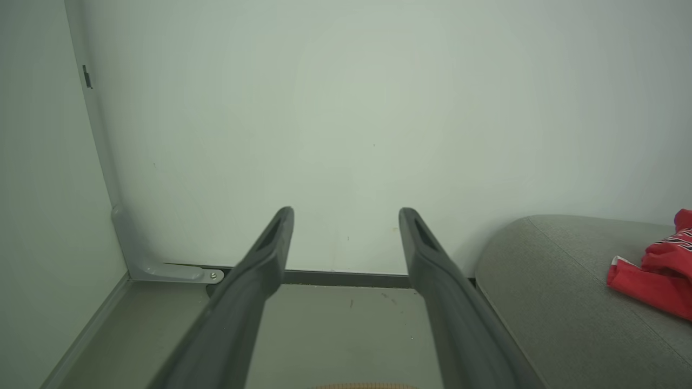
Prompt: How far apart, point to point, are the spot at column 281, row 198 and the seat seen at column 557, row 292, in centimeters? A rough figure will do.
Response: I'd say 59 cm.

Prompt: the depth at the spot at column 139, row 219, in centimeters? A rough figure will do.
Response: The depth is 58 cm.

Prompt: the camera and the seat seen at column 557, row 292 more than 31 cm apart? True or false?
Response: True.

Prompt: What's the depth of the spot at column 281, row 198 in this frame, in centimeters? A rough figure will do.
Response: The camera is 60 cm from the spot at column 281, row 198.

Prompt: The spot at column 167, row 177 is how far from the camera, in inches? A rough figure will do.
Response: It's about 21 in away.

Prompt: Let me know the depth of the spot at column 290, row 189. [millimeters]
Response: I'd say 588 mm.

